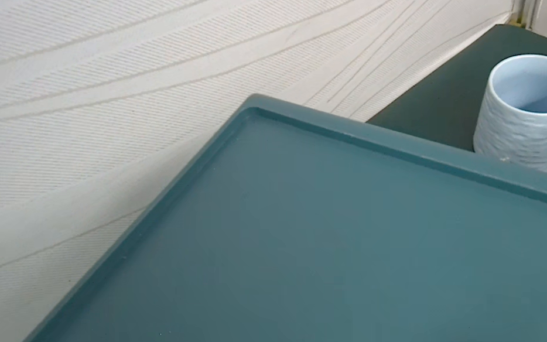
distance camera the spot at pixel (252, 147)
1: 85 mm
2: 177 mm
2

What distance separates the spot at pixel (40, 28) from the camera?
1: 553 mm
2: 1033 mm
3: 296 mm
3

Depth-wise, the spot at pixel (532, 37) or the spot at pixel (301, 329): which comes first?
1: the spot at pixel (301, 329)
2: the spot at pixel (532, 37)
1

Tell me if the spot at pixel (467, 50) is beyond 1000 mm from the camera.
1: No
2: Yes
1

